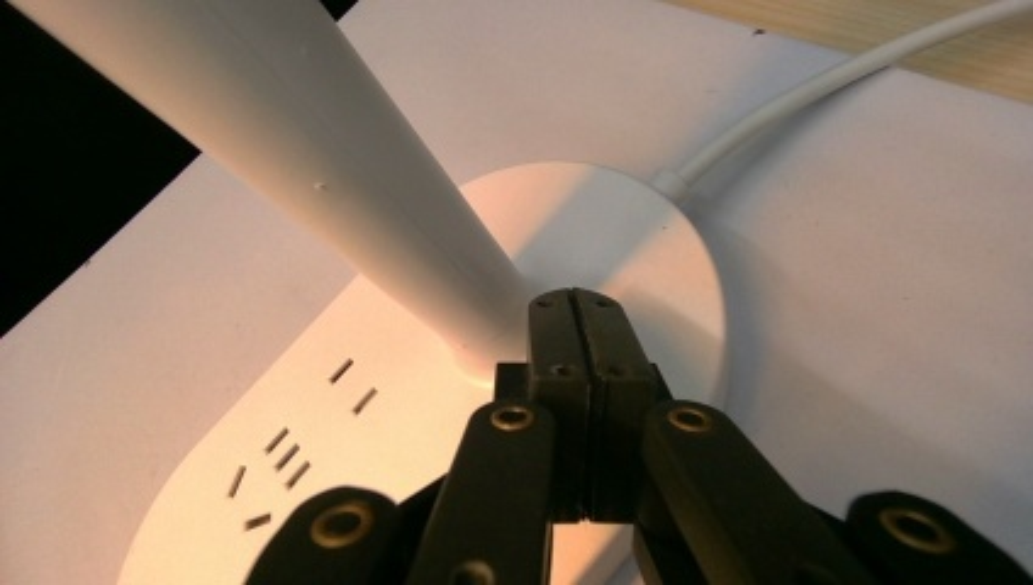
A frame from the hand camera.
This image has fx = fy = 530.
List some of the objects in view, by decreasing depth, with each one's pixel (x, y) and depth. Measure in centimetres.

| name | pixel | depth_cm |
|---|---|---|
| white desk lamp | [873, 259] | 13.4 |
| white desk lamp | [381, 391] | 13.3 |

